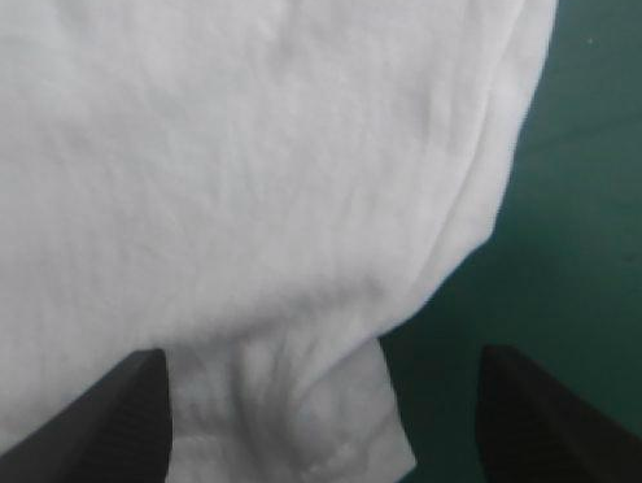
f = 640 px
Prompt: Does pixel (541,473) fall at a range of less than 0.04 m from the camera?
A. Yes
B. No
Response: B

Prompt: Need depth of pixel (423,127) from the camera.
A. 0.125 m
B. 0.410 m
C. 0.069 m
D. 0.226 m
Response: A

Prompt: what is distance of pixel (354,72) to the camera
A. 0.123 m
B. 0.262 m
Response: A

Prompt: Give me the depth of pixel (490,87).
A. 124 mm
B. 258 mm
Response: A

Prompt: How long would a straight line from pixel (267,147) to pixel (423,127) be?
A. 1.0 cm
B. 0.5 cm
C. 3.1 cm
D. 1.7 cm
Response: C

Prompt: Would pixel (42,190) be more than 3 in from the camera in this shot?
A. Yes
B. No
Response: A

